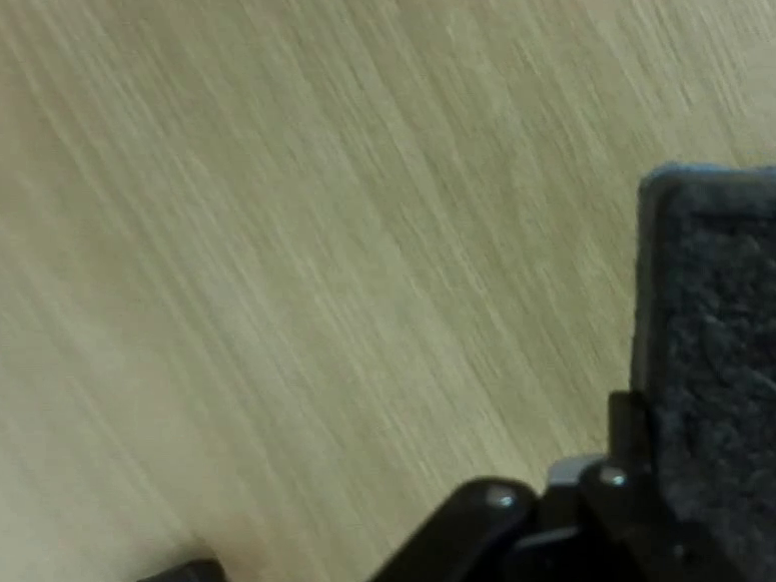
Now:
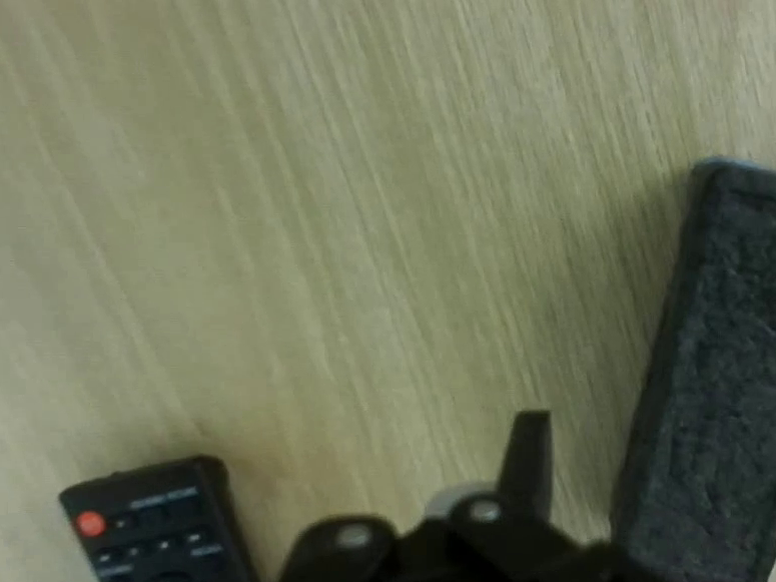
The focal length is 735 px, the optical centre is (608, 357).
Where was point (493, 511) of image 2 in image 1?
on the gripper
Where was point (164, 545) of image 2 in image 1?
out of view
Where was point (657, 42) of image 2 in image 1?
[456, 199]
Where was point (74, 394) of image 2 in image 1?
[106, 524]
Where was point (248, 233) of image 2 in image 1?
[201, 388]
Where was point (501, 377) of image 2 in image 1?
[403, 467]
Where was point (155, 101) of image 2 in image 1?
[119, 304]
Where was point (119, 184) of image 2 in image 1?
[107, 367]
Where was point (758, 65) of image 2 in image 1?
[534, 202]
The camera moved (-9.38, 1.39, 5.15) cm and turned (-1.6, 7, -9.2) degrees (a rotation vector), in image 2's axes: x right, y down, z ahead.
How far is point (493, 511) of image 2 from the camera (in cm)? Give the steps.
In image 1: it moves with the camera, so can't triangulate
Depth by eye ≈ 11.5 cm
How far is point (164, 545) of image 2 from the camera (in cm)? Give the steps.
In image 1: out of view, so can't triangulate
Depth by eye ≈ 24.7 cm
